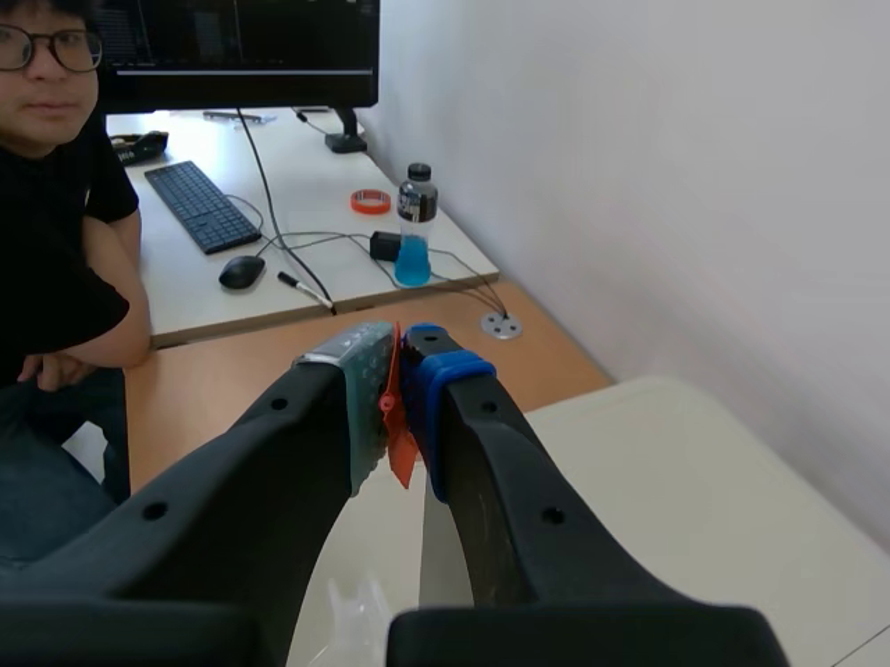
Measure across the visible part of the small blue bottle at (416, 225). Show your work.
True span ≈ 22.7 cm
Edge pixels: (414, 287), (419, 164)
Apparent span = √((419 − 414)² + (287 − 164)²) = 123 px
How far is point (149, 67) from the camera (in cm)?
107.3
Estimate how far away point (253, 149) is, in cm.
133.6
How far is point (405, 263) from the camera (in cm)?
101.7
